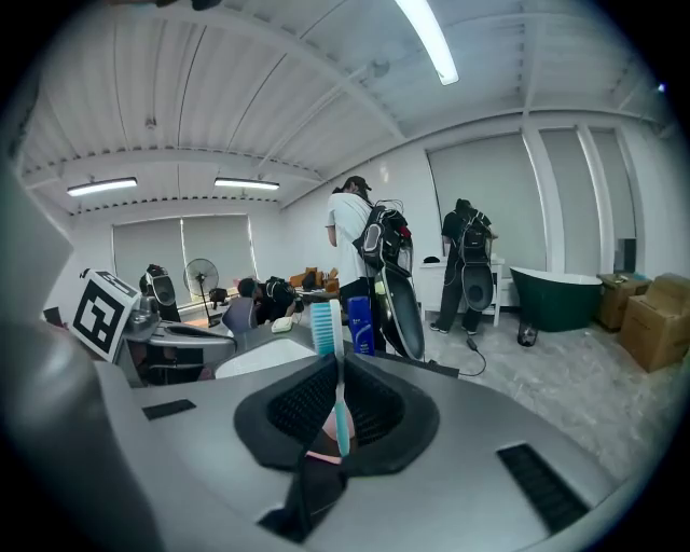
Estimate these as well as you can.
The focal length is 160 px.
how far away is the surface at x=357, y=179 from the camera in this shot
About 1.08 meters
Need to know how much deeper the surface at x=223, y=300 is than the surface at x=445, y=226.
About 1.90 meters
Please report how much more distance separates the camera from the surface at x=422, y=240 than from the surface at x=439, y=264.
About 0.58 meters
